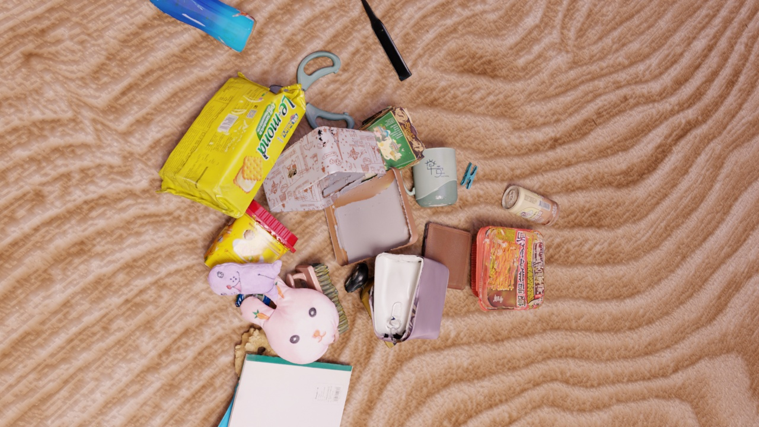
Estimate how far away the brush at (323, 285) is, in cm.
94.1
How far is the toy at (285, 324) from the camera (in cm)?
88.5
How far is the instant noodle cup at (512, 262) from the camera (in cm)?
109.7
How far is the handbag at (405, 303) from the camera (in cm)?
94.5
